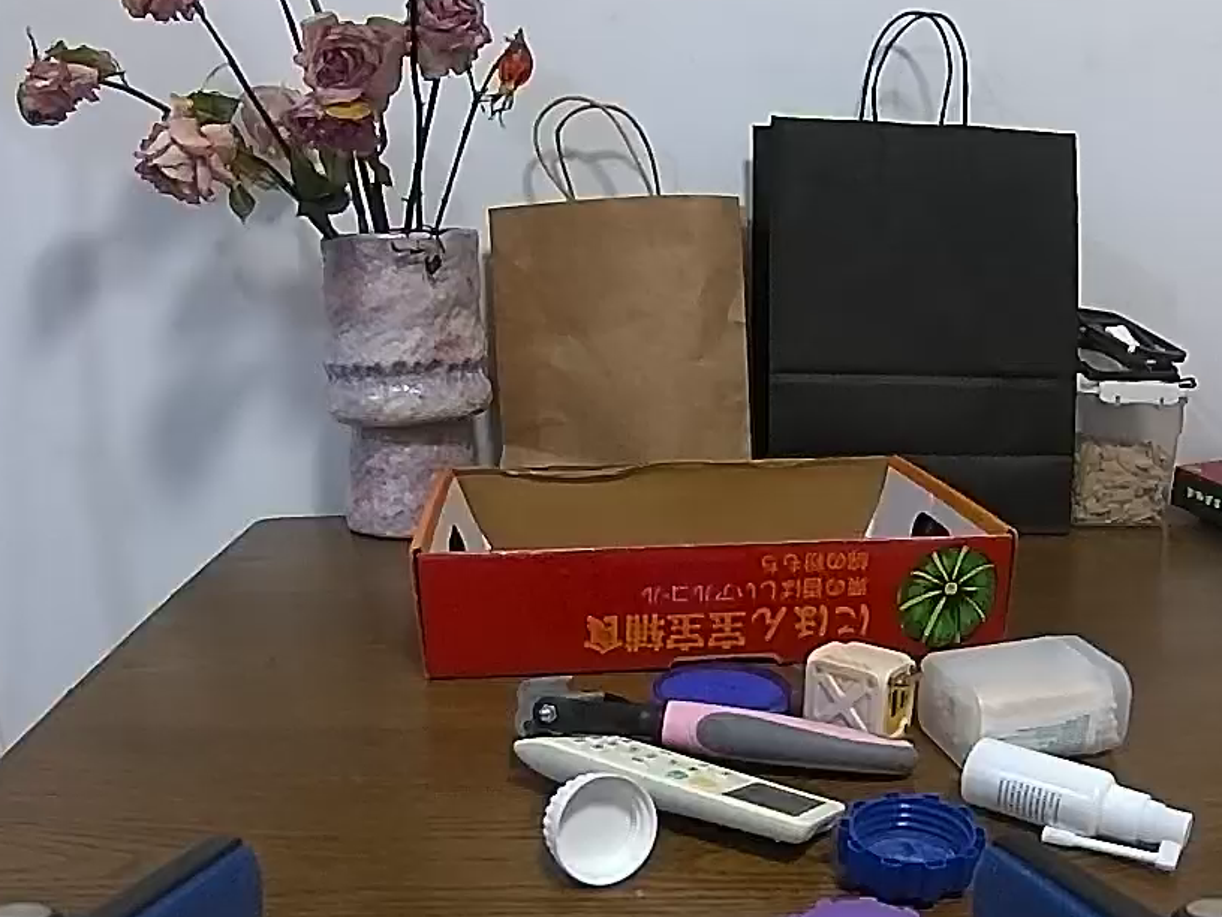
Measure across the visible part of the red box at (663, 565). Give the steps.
Physical size ≈ 32.5 cm
Edges: (413, 575), (1013, 553)
Size in pixels = √((1013 − 413)² + (575 − 553)²) = 600 px
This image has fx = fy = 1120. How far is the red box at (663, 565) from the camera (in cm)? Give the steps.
Depth = focal length × physical size ÷ size in pixels = 1120 × 32.5 ÷ 600 = 60.7 cm
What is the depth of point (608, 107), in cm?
88.4
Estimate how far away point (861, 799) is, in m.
0.45
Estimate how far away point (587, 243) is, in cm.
87.1
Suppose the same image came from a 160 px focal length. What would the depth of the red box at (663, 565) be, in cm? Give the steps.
Depth = focal length × physical size ÷ size in pixels = 160 × 32.5 ÷ 600 = 8.7 cm
